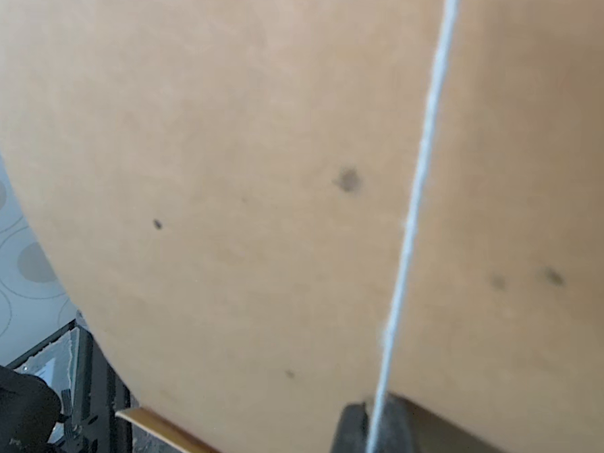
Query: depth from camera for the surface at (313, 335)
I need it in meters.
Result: It's about 0.094 m away.
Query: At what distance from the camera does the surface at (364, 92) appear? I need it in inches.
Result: 2.3 in.
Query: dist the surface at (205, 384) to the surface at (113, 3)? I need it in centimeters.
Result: They're about 9.6 cm apart.
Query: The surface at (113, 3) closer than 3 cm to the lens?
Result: Nope.
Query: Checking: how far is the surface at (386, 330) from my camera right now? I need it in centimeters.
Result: About 8.0 cm.
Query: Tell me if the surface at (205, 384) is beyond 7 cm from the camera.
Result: Yep.
